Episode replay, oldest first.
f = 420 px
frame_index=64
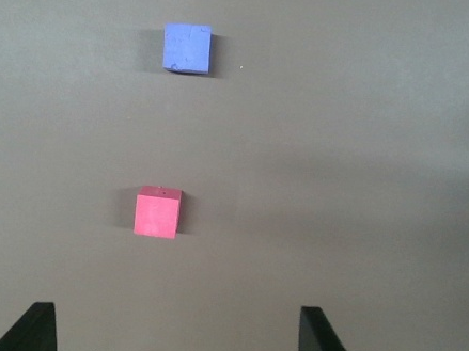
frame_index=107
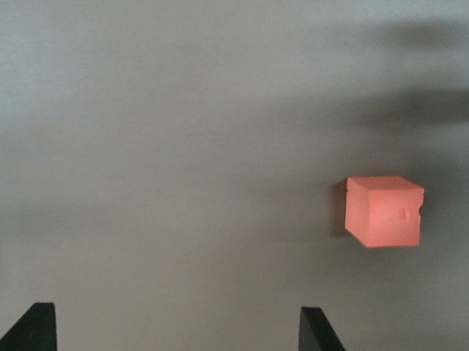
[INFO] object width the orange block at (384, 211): 8cm
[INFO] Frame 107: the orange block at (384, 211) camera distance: 43cm
